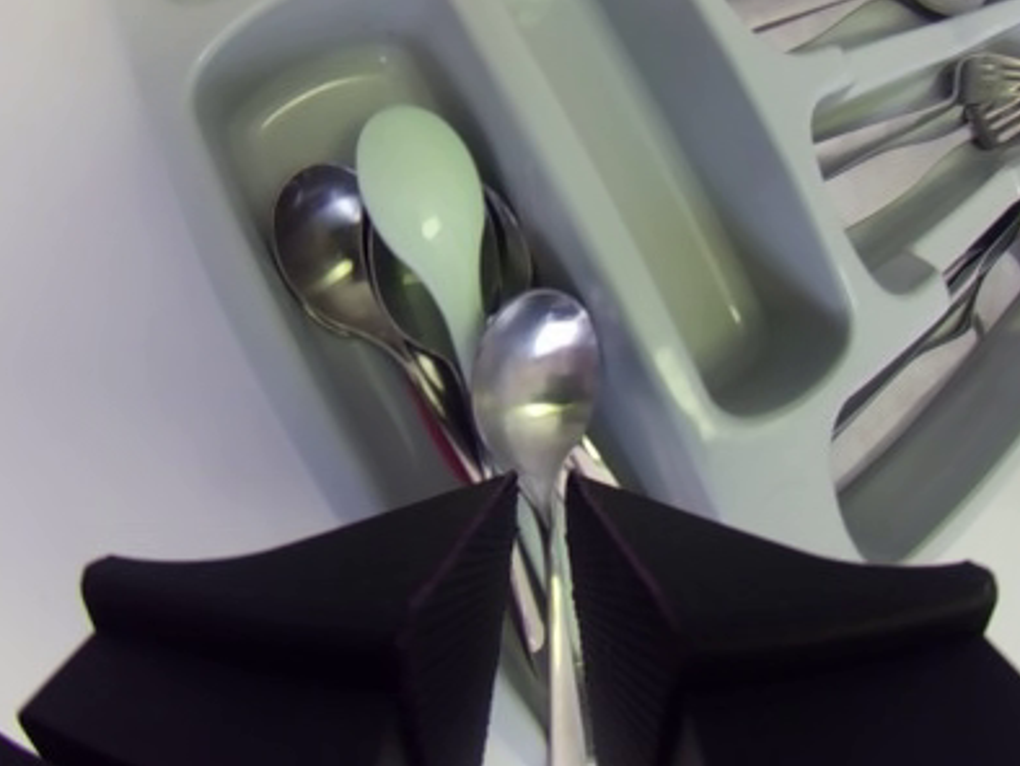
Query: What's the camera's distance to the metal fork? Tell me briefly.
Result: Estimated at 7.8 inches.
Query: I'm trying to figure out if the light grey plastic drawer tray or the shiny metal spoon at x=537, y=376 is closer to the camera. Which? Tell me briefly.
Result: The closer one is the shiny metal spoon.
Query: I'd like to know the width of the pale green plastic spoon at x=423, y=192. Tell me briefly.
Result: Something like 0.8 inches.
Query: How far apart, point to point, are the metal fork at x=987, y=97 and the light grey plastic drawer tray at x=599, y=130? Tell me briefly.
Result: That's roughly 8.0 inches.
